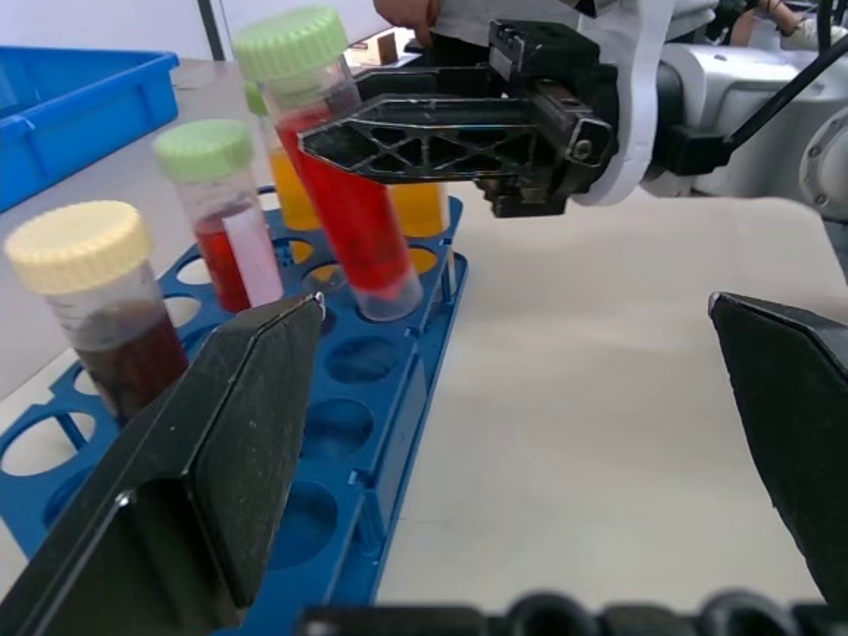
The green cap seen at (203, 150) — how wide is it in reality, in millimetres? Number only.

33

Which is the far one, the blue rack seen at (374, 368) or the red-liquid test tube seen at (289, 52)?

blue rack

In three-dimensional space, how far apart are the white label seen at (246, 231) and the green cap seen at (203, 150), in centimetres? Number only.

3.6

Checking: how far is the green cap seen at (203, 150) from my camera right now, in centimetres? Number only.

20.4

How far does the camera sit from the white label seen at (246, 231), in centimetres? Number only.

22.8

